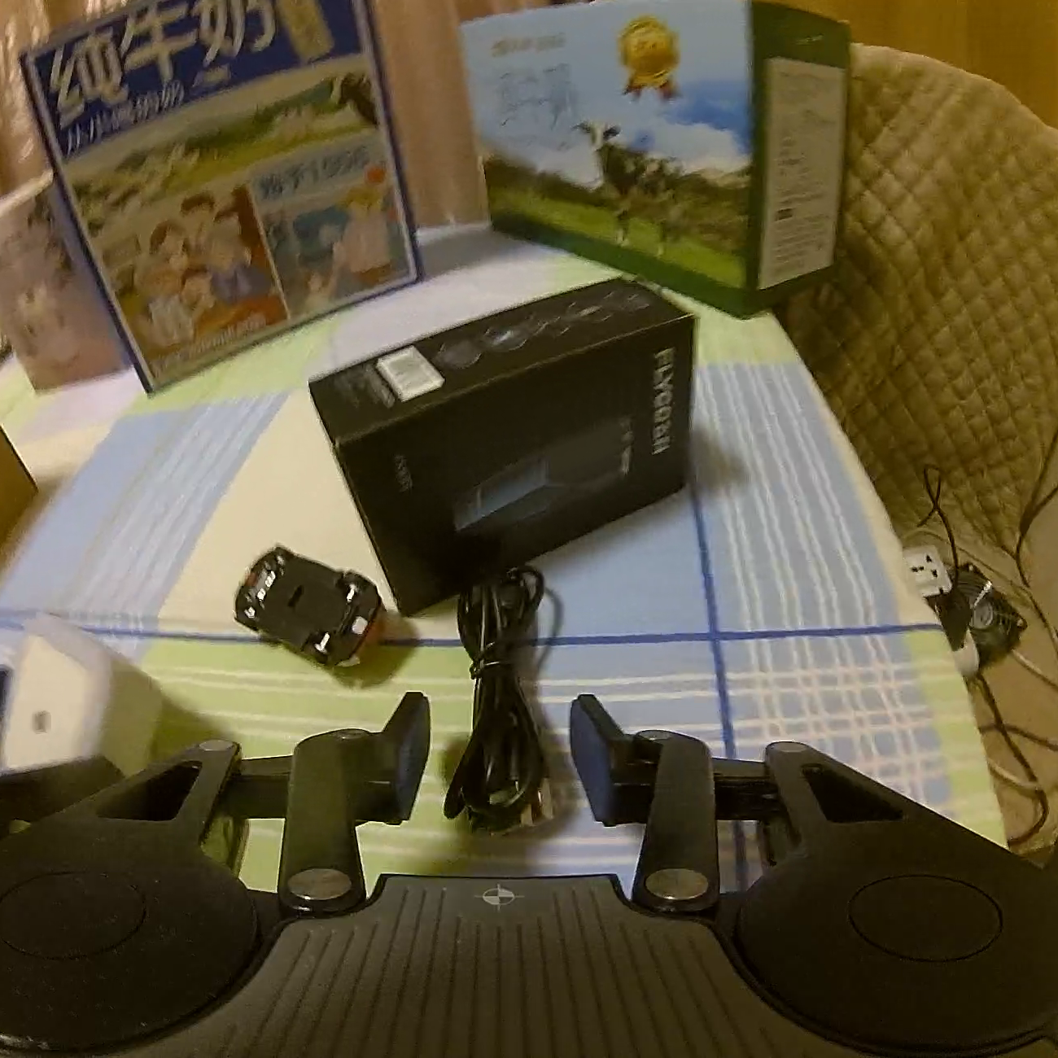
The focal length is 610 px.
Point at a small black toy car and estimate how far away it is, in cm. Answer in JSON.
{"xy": [312, 611], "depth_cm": 20.0}
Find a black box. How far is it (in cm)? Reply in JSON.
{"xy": [516, 432], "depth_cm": 18.5}
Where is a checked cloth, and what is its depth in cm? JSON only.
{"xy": [784, 489], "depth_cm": 23.6}
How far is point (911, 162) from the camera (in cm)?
35.0
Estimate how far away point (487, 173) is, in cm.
44.6
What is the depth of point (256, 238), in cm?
34.2
